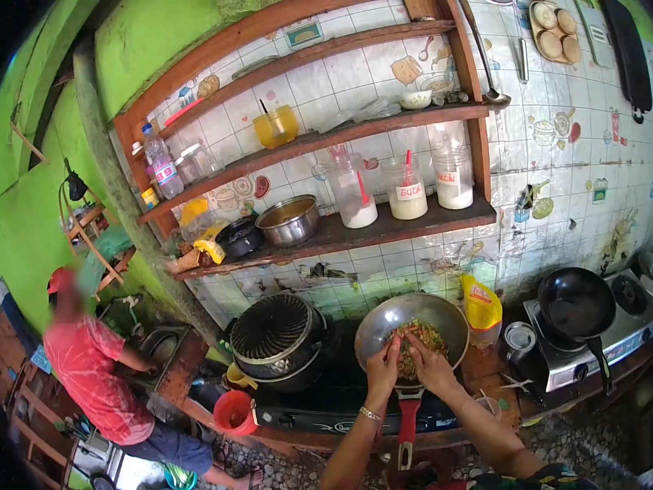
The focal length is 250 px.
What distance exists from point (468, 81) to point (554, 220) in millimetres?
565

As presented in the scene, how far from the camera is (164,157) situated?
57.4 centimetres

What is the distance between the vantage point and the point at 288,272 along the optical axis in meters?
0.89

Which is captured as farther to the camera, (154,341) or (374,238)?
(154,341)

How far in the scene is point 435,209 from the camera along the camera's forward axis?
0.55 meters

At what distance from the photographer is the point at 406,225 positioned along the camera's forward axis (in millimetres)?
550

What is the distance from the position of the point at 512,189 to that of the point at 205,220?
3.222 feet

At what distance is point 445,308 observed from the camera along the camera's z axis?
665 mm

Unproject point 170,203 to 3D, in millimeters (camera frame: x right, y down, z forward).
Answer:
(-467, -125, 635)

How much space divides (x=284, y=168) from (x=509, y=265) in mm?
817

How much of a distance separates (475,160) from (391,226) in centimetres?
28.2

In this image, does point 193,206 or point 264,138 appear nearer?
point 264,138

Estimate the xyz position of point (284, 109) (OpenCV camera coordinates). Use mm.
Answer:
(-105, -319, 527)

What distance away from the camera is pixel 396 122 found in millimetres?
408

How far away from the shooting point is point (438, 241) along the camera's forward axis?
0.71 metres

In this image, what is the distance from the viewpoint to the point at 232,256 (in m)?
0.68

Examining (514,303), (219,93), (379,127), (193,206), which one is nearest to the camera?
(379,127)

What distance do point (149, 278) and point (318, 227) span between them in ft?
2.90

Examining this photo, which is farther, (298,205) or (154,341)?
(154,341)

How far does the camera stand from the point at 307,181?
26.71 inches

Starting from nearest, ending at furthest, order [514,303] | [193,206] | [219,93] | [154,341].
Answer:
[219,93]
[193,206]
[514,303]
[154,341]

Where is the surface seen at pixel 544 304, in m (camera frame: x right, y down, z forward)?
(0.729, 0.198, 0.584)

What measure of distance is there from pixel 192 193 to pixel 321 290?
0.56m
